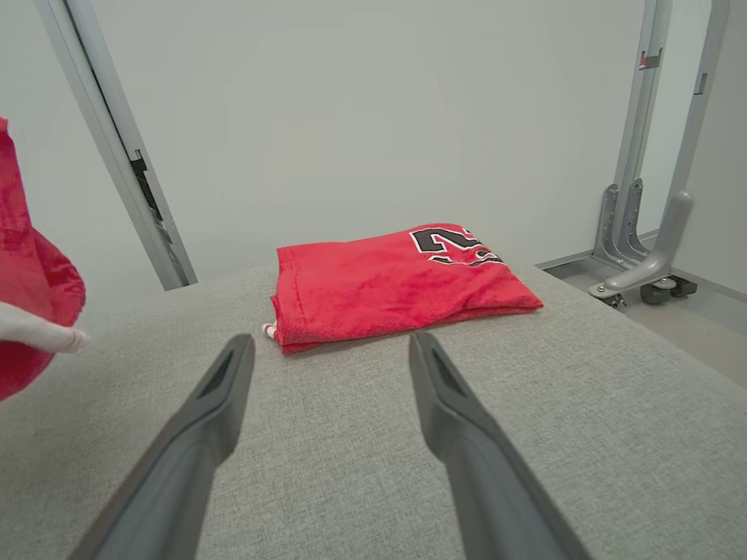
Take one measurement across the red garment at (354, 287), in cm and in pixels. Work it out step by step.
Physical span ≈ 20.2 cm
Endpoints: (273, 302), (502, 262)
Apparent span = √((502 - 273)² + (302 - 262)²) = 232 px
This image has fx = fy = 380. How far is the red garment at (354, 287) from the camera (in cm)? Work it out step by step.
Depth = focal length × physical span / apparent span = 380 × 20.2 / 232 = 33.1 cm
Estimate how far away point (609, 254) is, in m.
0.939
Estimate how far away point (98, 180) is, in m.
0.641
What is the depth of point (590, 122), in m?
0.794
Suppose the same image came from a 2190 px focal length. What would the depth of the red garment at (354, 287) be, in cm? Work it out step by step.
Depth = focal length × physical span / apparent span = 2190 × 20.2 / 232 = 190.7 cm
